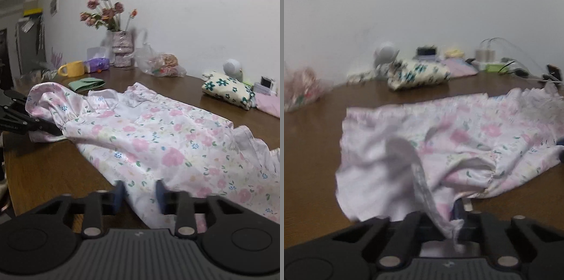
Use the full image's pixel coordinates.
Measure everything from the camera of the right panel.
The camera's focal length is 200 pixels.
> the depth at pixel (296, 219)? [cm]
16.4 cm
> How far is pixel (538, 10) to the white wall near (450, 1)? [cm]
57.6 cm
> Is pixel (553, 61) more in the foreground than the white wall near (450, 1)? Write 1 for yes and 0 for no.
0
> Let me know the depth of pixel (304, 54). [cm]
59.2 cm
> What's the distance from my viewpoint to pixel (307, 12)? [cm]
52.3 cm
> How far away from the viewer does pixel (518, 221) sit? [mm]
85 mm
